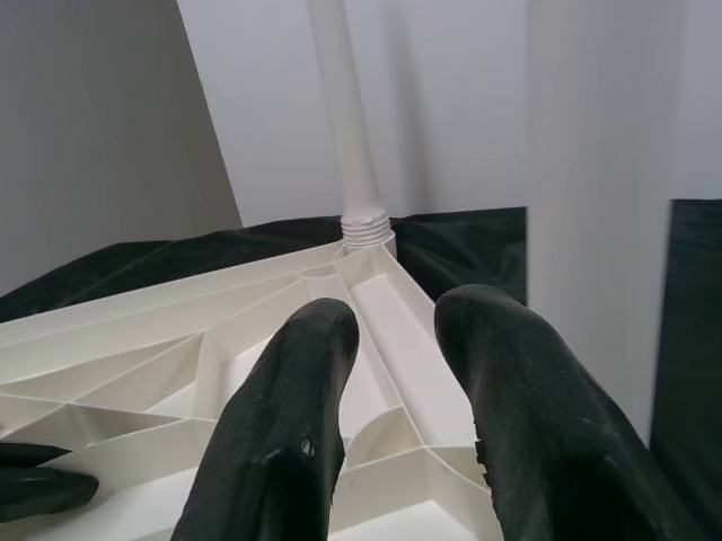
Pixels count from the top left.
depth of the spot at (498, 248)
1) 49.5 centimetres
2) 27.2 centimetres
1) 49.5 centimetres
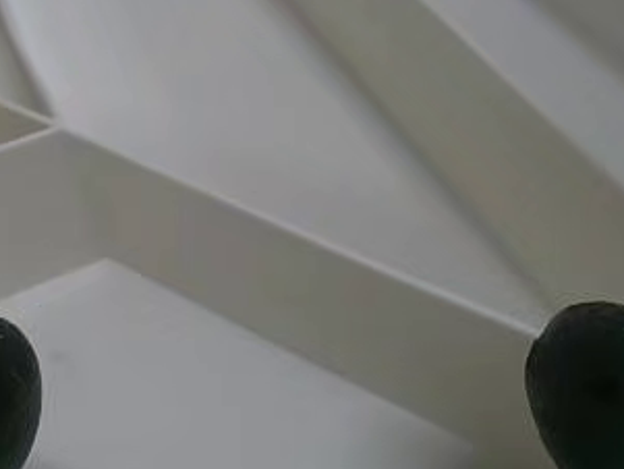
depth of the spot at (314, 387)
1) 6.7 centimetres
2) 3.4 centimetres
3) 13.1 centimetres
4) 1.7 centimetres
3) 13.1 centimetres
